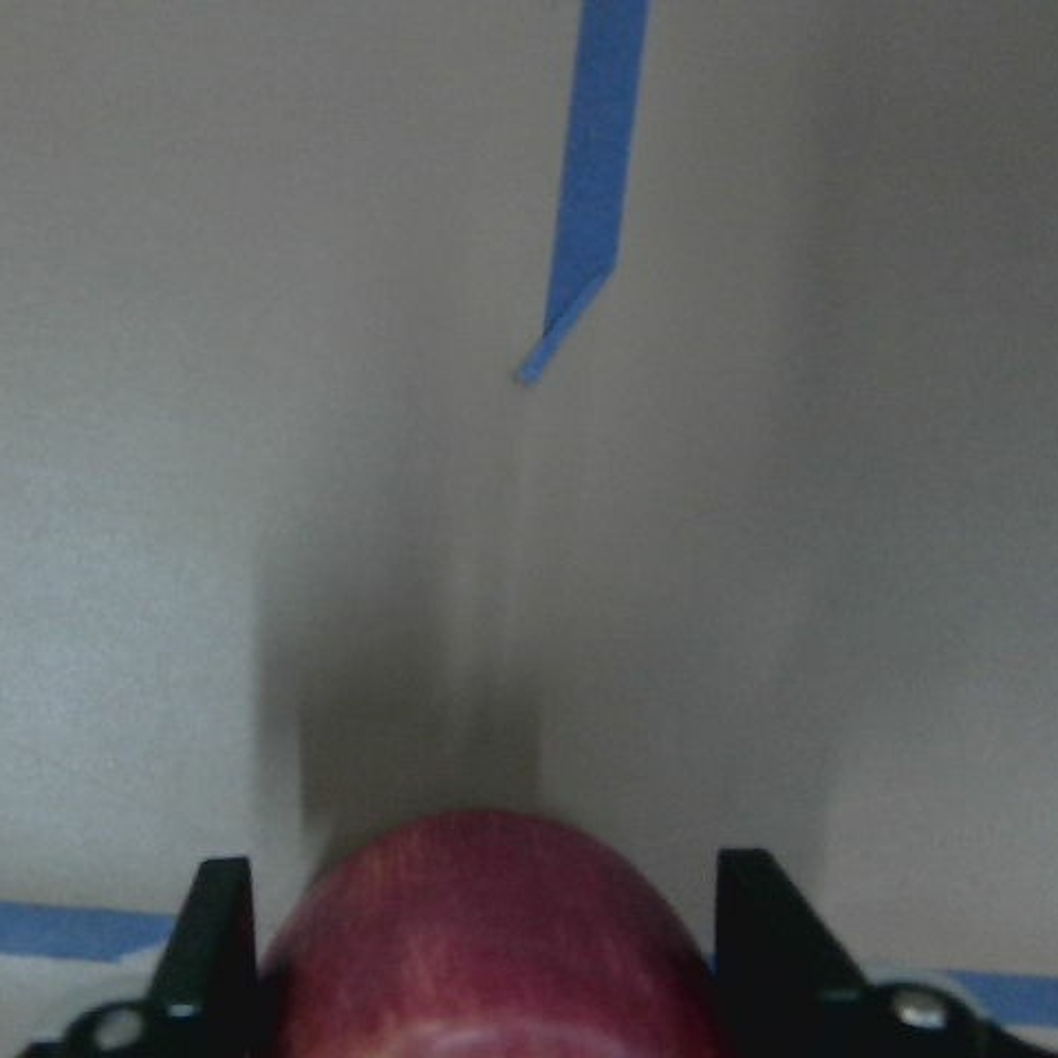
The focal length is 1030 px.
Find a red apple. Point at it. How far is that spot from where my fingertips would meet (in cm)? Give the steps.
Where the fingertips would meet: pixel (481, 898), depth ≈ 16.0 cm
Red apple: pixel (477, 935), depth ≈ 13.3 cm
Ahead = object depth − fingertip depth = 13.3 − 16.0 = -2.7 cm
Right of the fingertips ≈ -0.3 cm
Down from the fingertips ≈ -0.5 cm
Straight-line distance = √(ahead² + right² + down²) = √((-2.7)² + (-0.3)² + (-0.5)²) = 2.8 cm
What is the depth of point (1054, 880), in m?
0.176
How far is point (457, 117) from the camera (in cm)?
15.3
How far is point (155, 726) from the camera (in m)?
0.169
